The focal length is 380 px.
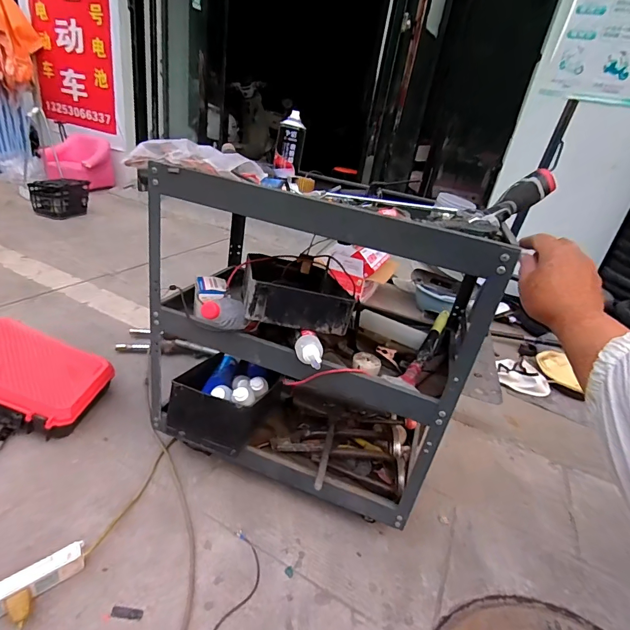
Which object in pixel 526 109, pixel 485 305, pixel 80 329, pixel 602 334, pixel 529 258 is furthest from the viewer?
pixel 526 109

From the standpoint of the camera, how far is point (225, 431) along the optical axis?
0.83 meters

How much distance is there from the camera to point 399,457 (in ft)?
2.91

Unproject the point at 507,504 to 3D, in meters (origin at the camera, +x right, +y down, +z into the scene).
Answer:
(0.505, 0.499, 1.003)

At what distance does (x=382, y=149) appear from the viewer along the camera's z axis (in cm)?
200.6

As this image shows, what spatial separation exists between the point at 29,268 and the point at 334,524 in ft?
5.82

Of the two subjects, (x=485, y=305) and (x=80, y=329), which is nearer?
(x=485, y=305)

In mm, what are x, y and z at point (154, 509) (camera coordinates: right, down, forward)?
(-358, 434, 853)

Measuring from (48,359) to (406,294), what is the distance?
1670 millimetres

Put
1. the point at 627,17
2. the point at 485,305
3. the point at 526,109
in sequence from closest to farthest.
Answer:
the point at 485,305
the point at 627,17
the point at 526,109

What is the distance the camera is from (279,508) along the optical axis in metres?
0.91

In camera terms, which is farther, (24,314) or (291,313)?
(24,314)

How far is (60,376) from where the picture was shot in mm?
1005

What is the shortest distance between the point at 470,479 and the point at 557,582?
0.904 ft

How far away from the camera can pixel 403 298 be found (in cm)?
214.4

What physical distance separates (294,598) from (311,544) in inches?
4.51

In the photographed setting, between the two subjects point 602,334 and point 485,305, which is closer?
point 602,334

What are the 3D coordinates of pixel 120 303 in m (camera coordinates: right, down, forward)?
(-0.840, -0.050, 1.645)

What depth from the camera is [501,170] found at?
2.20 meters

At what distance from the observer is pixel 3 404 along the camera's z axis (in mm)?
921

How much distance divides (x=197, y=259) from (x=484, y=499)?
194.4cm

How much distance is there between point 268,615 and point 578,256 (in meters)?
0.78

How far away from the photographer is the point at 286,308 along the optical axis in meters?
0.73
